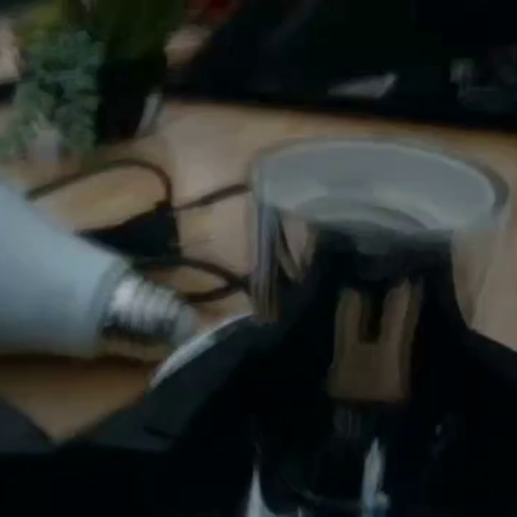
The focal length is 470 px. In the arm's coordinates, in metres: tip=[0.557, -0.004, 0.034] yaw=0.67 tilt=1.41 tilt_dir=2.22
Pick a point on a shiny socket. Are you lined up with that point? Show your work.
Shiny socket: pixel (369, 273)
Going straight down, the gripper lands at: (336, 445)
Gap right in the image ≈ -0.001 m
Gap up in the image ≈ -0.016 m (as if seen from straight overhead; perspective puts the point's pixel above the landing spot)
Image right, in the arm's axes = (cos(yaw), sin(yaw)) = (cos(0.67), sin(0.67)) = (0.784, 0.621)
Image up, in the arm's axes = (-sin(yaw), cos(yaw)) = (-0.621, 0.784)
Move = gap right * image right + gap up * image up = -0.001 * (0.784, 0.621) + (-0.016) * (-0.621, 0.784) = (0.009, -0.013) m
Target = tip + move = (0.557, -0.004) + (0.009, -0.013) = (0.566, -0.017) m
Length of the move = sqrt(0.009^2 + (-0.013)^2) = 0.016 m
Lined up (within 0.02 m)? 0.016 < 0.02, so yes
